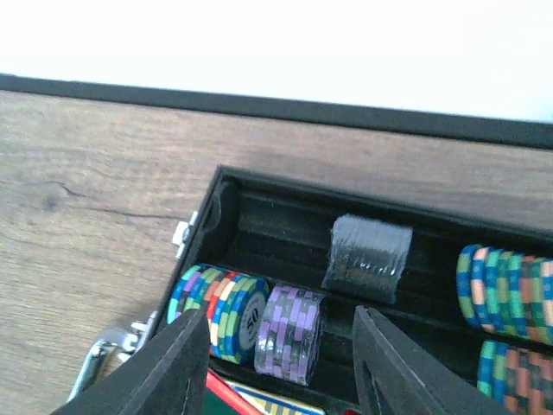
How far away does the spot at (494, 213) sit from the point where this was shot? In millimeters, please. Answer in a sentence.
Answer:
From the lens, the spot at (494, 213) is about 196 millimeters away.
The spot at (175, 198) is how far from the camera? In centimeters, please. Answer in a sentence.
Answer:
The spot at (175, 198) has a depth from the camera of 22.4 centimeters.
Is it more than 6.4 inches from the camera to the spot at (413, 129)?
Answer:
yes
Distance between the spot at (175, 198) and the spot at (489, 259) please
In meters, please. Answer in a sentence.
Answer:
The actual distance between the spot at (175, 198) and the spot at (489, 259) is close to 0.180 meters.
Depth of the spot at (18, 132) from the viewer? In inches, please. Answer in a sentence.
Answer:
The estimated depth of the spot at (18, 132) from the camera is 10.5 inches.
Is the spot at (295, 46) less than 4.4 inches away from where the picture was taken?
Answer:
no
